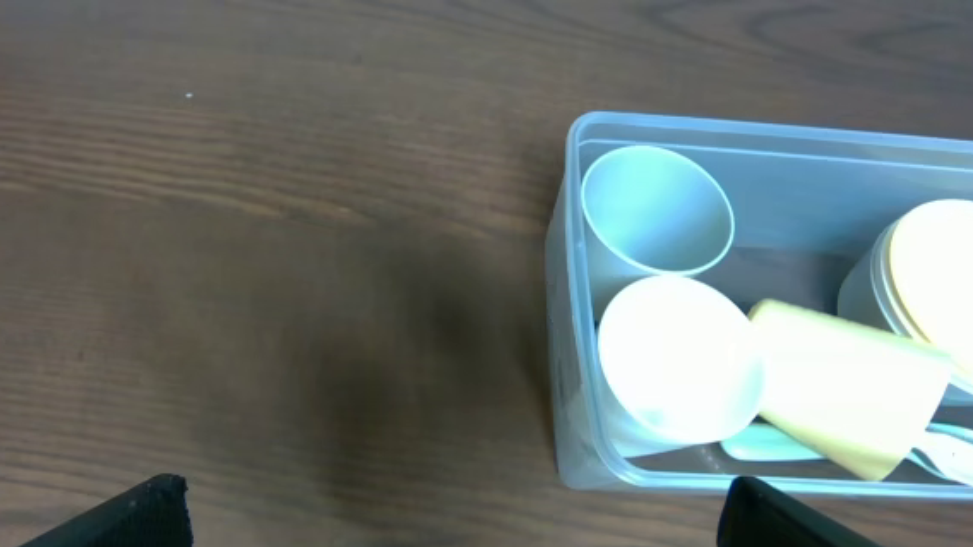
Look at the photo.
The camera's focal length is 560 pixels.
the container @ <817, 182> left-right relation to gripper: right
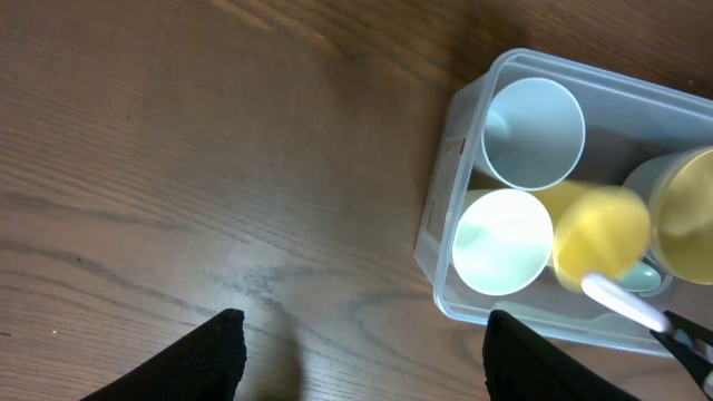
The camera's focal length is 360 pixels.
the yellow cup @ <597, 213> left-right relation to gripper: right
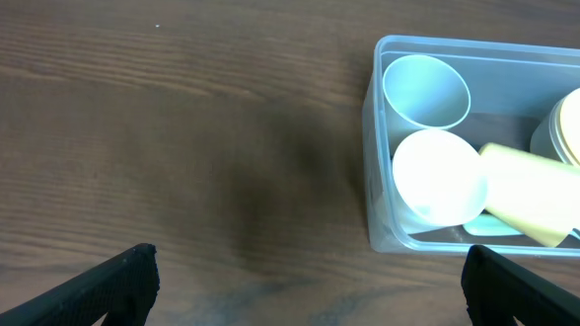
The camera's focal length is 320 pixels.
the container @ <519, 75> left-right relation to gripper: right
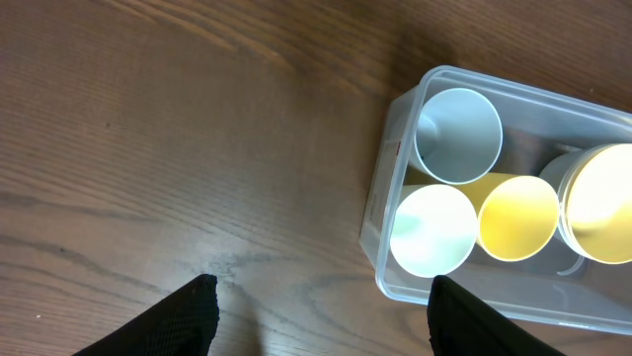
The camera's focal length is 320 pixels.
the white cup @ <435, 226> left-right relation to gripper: right
